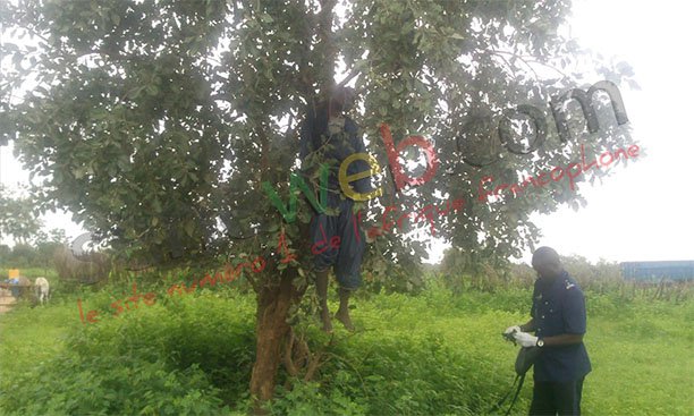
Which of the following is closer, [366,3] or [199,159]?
[366,3]

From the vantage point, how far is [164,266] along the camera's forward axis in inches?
242

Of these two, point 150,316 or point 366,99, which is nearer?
point 366,99

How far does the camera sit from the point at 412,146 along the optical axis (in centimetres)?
454

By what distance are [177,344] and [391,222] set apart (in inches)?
146

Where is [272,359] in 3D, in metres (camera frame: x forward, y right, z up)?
(6.28, -0.75, -1.53)

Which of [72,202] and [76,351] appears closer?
[72,202]

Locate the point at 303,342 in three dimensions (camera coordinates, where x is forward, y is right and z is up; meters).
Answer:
(6.53, -0.46, -1.41)

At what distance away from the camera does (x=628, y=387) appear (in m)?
8.19

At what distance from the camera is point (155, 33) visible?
5.49 m

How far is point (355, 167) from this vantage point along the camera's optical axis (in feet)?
16.7

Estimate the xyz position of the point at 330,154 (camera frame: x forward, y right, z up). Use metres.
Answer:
(5.21, -0.14, 0.45)

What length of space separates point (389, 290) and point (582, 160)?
7.04 feet

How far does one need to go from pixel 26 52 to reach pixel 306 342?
13.0 feet

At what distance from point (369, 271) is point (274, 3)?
8.36 ft

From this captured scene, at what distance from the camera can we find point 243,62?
5.31 meters

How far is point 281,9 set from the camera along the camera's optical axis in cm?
571

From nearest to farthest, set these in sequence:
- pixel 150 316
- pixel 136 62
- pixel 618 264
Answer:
pixel 136 62 → pixel 150 316 → pixel 618 264

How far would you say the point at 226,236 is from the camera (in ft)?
19.5

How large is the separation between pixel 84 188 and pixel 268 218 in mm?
1553

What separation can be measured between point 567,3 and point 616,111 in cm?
100

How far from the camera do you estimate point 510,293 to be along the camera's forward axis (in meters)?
14.2

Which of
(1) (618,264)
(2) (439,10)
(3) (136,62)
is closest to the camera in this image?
(2) (439,10)
